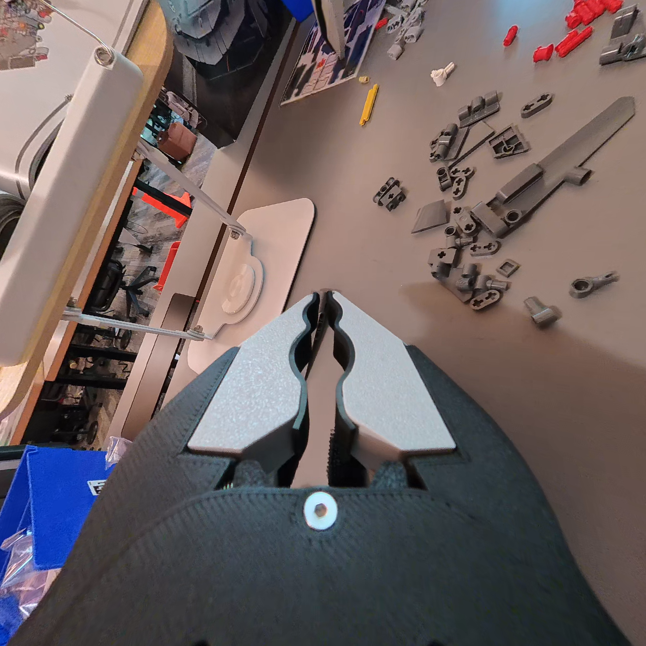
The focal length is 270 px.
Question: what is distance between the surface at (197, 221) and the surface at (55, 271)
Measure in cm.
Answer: 36.1

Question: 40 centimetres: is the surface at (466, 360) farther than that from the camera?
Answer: No.

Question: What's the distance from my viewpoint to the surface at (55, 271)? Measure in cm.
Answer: 17.6

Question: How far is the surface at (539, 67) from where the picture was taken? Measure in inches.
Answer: 6.9

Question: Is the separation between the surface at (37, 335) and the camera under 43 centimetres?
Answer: Yes.

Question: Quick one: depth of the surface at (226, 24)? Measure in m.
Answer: 0.422

